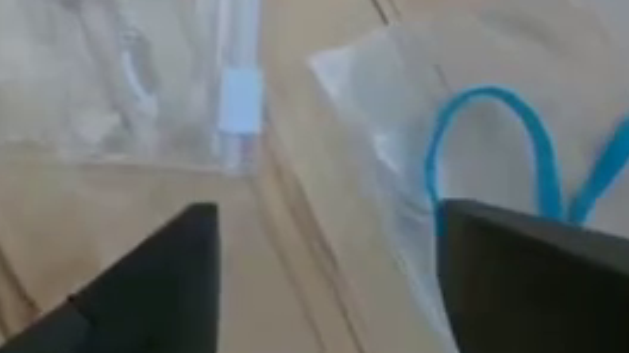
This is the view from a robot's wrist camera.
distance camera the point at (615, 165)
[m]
0.193 metres
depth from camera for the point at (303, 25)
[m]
0.175 metres
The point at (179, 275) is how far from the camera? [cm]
8.2 centimetres
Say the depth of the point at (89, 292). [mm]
77 millimetres
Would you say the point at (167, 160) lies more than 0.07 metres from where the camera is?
Yes
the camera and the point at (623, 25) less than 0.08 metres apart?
No
